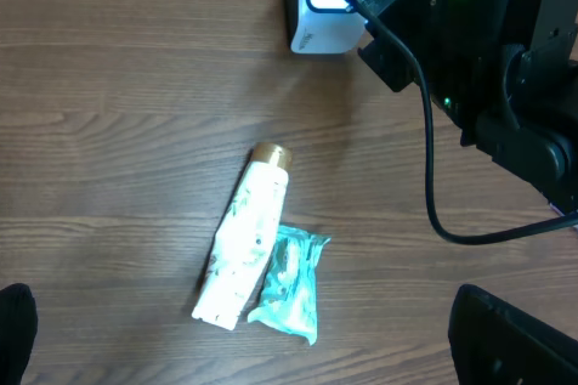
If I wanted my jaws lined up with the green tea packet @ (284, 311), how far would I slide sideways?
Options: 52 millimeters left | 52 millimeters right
52 millimeters right
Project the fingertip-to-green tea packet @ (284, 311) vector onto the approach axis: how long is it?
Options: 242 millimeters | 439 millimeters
242 millimeters
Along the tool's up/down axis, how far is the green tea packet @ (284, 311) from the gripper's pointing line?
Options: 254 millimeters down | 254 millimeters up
254 millimeters down
